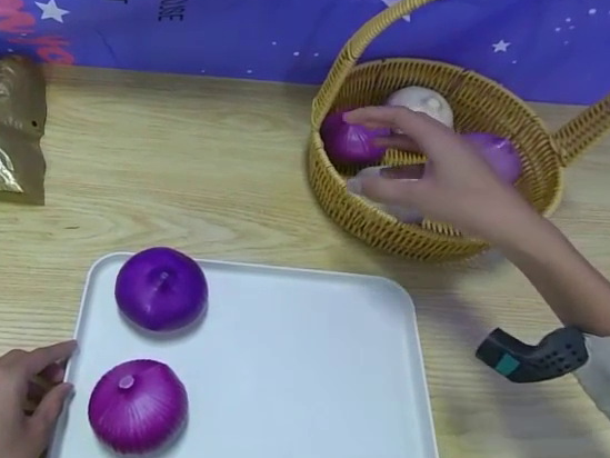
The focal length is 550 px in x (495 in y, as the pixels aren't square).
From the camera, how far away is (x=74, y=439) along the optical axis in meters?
0.43

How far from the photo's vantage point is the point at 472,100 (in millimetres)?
664

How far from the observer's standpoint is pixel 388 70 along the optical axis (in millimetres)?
643

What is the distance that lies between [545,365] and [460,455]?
0.569ft

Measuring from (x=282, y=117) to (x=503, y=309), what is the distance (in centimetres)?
32.3

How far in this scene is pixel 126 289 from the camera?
0.45 meters

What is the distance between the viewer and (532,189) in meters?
0.62

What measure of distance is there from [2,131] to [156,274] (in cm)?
24.3

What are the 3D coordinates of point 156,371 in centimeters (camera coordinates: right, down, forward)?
(-11.4, 12.1, 42.5)

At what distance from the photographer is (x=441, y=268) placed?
23.36 inches

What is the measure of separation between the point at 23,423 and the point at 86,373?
88 millimetres

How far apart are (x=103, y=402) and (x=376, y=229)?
29.0 cm

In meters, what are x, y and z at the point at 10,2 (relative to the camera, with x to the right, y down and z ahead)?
(-0.279, -0.240, 0.457)

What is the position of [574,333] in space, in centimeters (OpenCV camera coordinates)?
(16.3, 6.9, 39.1)

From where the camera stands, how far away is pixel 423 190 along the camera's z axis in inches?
16.21

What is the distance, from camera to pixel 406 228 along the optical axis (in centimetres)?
52.7

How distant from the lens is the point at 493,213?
39.4 centimetres

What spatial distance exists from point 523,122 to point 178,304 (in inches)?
17.09
